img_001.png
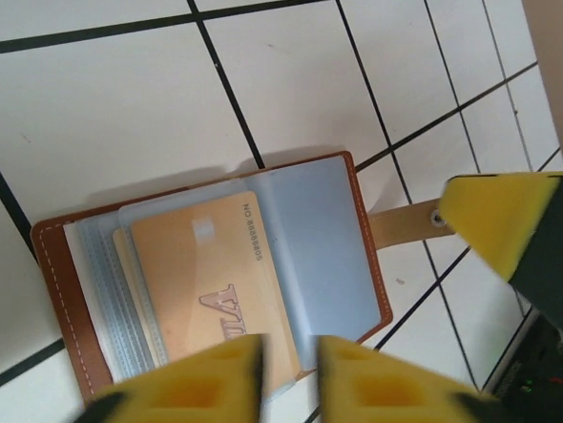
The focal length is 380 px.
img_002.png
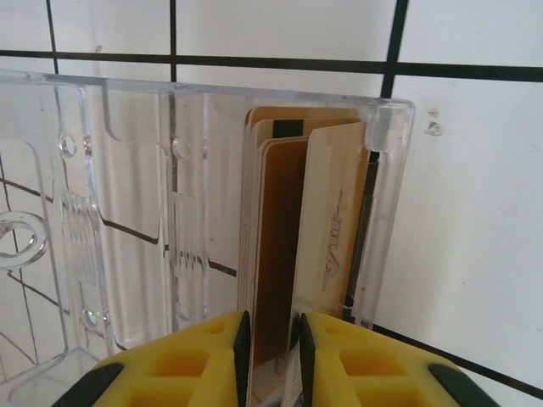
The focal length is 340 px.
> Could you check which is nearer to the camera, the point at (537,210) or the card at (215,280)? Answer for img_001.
The point at (537,210).
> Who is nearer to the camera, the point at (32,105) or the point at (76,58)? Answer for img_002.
The point at (76,58).
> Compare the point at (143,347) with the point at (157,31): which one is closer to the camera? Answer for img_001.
The point at (143,347).
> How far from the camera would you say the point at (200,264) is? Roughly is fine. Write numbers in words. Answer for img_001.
Fifteen centimetres.
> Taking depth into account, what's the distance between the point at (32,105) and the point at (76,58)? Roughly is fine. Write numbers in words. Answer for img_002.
Six centimetres.
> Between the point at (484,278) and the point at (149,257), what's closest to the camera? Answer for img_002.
The point at (484,278).
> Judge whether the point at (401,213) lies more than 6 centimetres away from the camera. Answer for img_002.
Yes.
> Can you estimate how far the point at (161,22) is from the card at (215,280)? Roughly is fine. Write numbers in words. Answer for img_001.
Eleven centimetres.
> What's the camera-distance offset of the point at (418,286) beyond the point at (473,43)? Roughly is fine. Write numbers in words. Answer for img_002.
Three centimetres.
